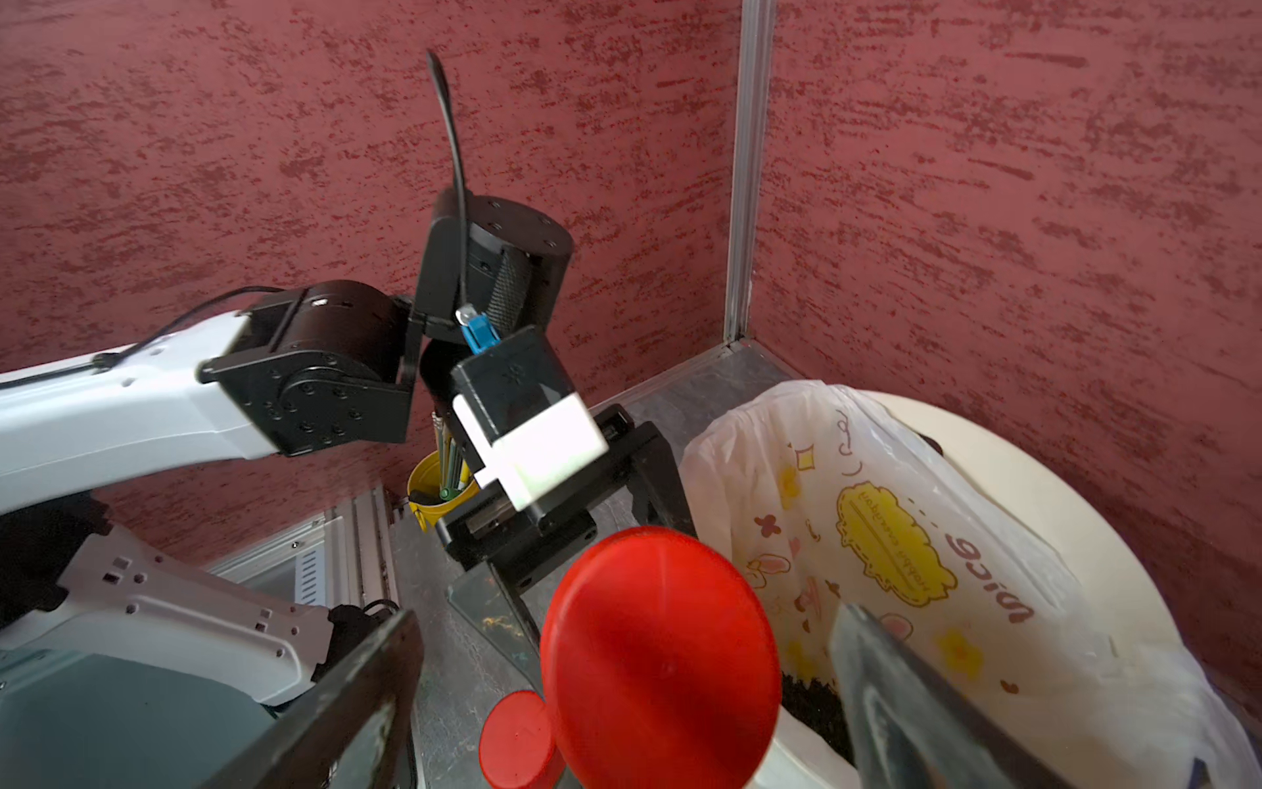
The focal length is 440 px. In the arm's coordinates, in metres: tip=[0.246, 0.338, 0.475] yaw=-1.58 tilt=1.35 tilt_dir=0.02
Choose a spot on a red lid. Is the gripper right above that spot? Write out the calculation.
Red lid: at (659, 645)
Where the gripper would land: (636, 681)
Error right in the picture ≈ 0.007 m
Error up in the picture ≈ 0.007 m
Picture right, in the arm's axes = (cos(yaw), sin(yaw)) = (cos(-1.58), sin(-1.58)) = (-0.009, -1.000)
Picture up, in the arm's axes = (-sin(yaw), cos(yaw)) = (1.000, -0.009)
Move = error right * picture right + error up * picture up = 0.007 * (-0.009, -1.000) + 0.007 * (1.000, -0.009) = (0.007, -0.007) m
New position = tip + move = (0.246, 0.338) + (0.007, -0.007) = (0.253, 0.331) m
Distance to move = sqrt(0.007^2 + (-0.007)^2) = 0.010 m
Lined up (within 0.02 m)? 0.010 < 0.02, so yes
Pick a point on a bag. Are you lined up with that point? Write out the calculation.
Bag: at (843, 516)
Where the gripper would land: (636, 681)
Error right in the picture ≈ 0.162 m
Error up in the picture ≈ 0.194 m
Picture right, in the arm's axes = (cos(yaw), sin(yaw)) = (cos(-1.58), sin(-1.58)) = (-0.009, -1.000)
Picture up, in the arm's axes = (-sin(yaw), cos(yaw)) = (1.000, -0.009)
Move = error right * picture right + error up * picture up = 0.162 * (-0.009, -1.000) + 0.194 * (1.000, -0.009) = (0.193, -0.164) m
New position = tip + move = (0.246, 0.338) + (0.193, -0.164) = (0.439, 0.174) m
Distance to move = sqrt(0.193^2 + (-0.164)^2) = 0.253 m
Lined up (within 0.02 m)? 0.253 >= 0.02, so no
